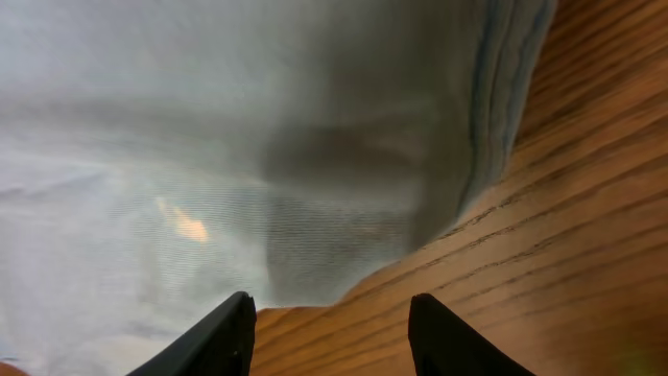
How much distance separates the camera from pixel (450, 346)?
around 66 mm
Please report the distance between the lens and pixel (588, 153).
around 93 mm
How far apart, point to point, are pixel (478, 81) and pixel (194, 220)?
around 108 mm
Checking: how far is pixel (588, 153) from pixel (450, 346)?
around 68 mm
